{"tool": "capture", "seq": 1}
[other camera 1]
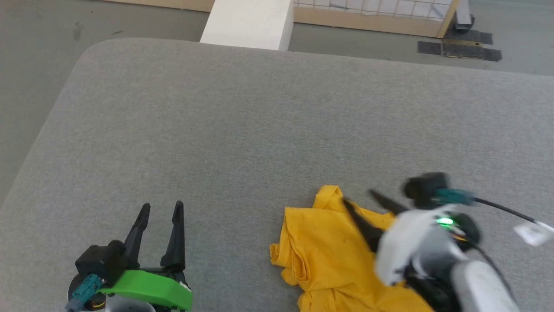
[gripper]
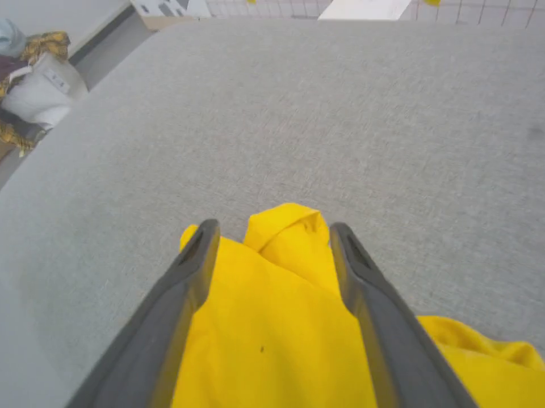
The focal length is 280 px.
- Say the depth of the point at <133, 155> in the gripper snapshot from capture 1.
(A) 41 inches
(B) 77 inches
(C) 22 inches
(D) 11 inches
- D
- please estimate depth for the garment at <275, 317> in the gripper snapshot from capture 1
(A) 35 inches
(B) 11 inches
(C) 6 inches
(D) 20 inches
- C
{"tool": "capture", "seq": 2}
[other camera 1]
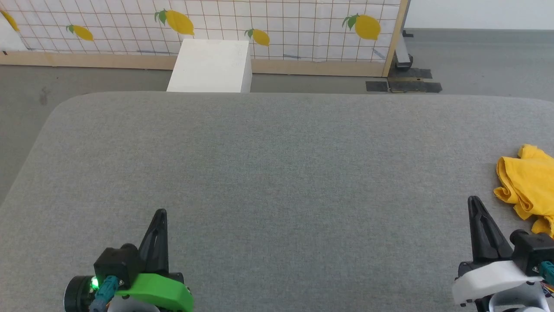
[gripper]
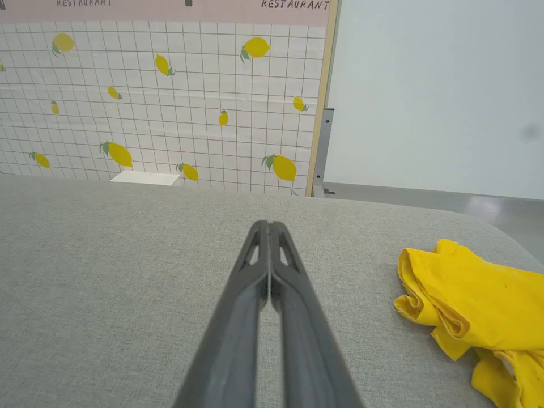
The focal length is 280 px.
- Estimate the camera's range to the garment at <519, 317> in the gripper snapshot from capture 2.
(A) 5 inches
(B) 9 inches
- B
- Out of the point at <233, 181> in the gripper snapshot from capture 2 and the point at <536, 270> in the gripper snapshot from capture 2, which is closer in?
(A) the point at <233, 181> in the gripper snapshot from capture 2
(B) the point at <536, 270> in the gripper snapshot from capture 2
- B
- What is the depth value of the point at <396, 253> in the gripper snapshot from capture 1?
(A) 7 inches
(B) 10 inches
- A
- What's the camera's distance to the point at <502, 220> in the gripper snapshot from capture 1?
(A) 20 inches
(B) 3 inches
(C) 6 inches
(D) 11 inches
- C
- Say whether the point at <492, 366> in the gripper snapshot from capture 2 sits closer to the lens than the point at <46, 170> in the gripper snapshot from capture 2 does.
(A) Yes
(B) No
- A
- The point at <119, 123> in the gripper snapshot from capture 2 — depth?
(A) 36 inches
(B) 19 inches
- A
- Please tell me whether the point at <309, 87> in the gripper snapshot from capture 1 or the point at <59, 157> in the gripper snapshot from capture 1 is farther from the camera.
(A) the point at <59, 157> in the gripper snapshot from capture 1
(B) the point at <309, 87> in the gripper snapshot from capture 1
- A
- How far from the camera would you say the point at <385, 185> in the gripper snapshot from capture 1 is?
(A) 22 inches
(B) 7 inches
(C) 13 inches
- B
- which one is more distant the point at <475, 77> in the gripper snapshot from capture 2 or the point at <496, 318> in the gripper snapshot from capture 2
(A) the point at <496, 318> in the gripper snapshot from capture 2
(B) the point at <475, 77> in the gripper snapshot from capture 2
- B
